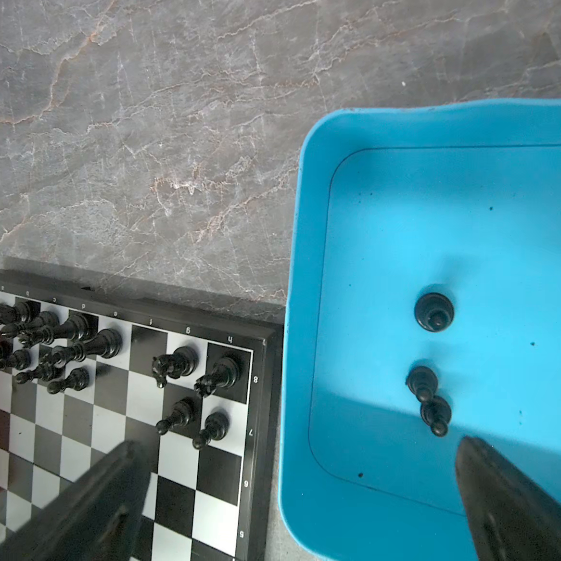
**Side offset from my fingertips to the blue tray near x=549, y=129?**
Best guess: 0.107 meters right.

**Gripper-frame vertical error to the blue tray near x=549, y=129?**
Go 0.076 meters up.

